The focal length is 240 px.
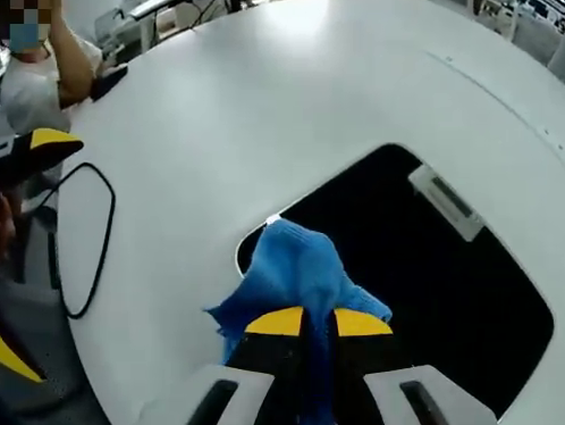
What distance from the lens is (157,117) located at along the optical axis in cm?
24.9

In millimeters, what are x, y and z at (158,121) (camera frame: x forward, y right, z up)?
(245, -152, 106)

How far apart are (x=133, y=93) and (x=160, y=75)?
0.054 metres

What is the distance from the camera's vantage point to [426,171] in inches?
6.44

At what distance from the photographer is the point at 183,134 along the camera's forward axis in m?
0.224

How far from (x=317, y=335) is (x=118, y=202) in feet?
0.690

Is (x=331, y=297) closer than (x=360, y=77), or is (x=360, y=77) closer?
(x=331, y=297)

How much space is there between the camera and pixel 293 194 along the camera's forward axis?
0.174 meters

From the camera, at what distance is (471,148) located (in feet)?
0.574

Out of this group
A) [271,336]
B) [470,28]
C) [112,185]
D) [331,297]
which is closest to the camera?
[271,336]

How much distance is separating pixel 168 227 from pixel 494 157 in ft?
1.016

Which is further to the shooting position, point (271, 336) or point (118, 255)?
point (118, 255)

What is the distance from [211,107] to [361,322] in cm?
24.7

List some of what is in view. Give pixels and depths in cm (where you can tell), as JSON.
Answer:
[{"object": "crumpled blue cleaning cloth", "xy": [300, 282], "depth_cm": 11.7}, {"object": "flat rectangular mirror", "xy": [464, 288]}]

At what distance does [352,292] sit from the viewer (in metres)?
0.116

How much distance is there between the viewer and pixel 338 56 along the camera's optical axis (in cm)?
26.9

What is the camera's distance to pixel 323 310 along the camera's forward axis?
108mm

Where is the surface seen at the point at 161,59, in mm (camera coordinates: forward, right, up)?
(351, -243, 288)
